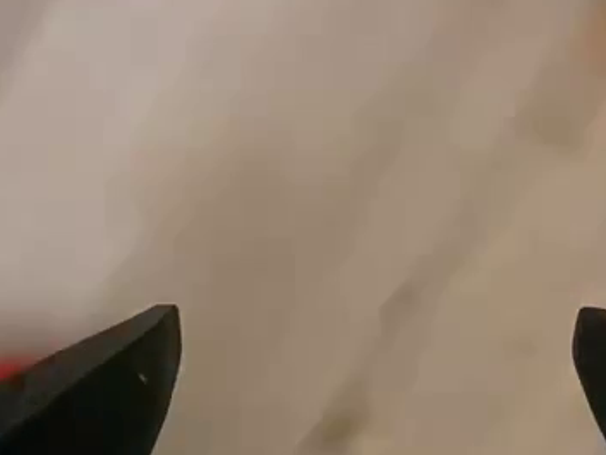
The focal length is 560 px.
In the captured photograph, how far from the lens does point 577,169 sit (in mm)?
325

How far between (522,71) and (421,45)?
0.062 meters

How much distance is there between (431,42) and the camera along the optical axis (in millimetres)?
304

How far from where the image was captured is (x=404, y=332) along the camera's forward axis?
0.324m

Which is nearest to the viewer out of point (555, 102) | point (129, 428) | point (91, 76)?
point (129, 428)

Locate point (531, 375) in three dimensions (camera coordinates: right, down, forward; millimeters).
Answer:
(144, 93, 340)

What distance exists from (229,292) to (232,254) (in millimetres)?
21

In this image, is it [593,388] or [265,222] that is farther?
[265,222]

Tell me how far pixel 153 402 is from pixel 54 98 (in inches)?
9.02

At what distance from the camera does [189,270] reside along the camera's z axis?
0.990ft

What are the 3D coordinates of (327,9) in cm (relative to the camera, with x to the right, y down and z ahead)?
(1.3, -11.5, 29.4)

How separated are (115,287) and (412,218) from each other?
0.547ft

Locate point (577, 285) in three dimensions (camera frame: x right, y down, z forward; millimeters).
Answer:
(171, 36, 336)

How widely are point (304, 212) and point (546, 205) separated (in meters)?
0.146

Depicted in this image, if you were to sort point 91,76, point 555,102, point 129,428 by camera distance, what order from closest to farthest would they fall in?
point 129,428 → point 91,76 → point 555,102

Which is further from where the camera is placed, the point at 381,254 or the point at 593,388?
the point at 381,254

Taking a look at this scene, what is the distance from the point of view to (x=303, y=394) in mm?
320

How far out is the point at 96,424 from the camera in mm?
78

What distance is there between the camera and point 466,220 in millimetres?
320

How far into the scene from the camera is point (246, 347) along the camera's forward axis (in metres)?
0.312

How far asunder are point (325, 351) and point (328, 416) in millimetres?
40

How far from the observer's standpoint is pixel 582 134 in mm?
323
